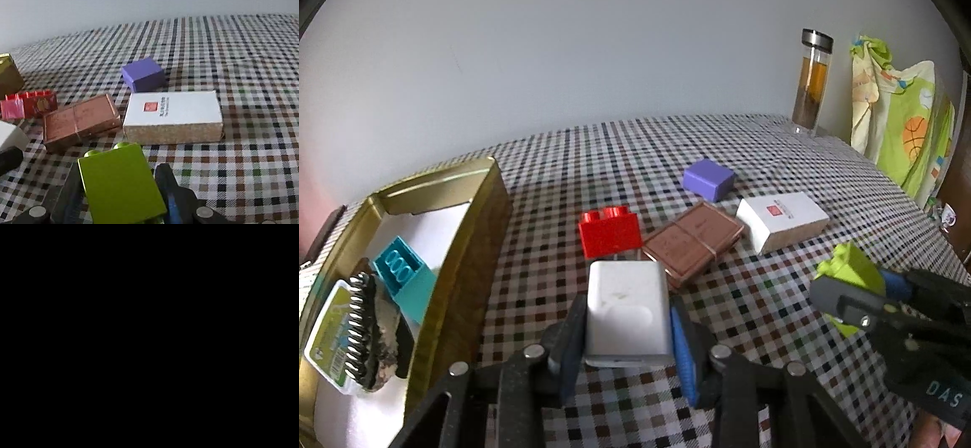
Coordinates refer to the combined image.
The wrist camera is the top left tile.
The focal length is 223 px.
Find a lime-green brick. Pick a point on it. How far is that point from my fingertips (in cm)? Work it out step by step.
Where the fingertips would meet: pixel (120, 172), depth ≈ 12.9 cm
Lime-green brick: pixel (123, 188), depth ≈ 9.1 cm
Ahead = object depth − fingertip depth = 9.1 − 12.9 = -3.8 cm
Right of the fingertips ≈ 0.1 cm
Down from the fingertips ≈ -0.3 cm
Distance = √(ahead² + right² + down²) = √((-3.8)² + 0.1² + (-0.3)²) = 3.8 cm
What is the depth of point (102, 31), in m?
0.412
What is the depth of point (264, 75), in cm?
21.1
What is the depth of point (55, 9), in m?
0.434
